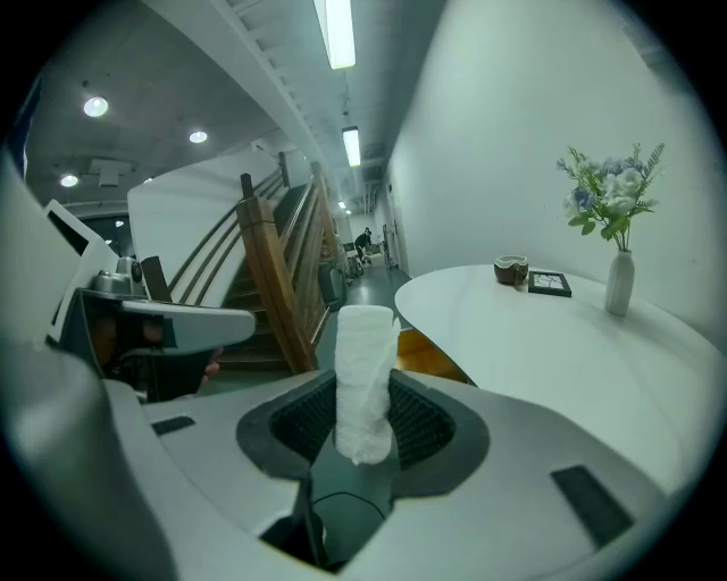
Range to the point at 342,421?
0.090 m.
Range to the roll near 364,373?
0.093 m.
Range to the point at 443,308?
0.381 m.
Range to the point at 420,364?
0.516 m.
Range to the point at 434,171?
1.194 m.
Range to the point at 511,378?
0.164 m.
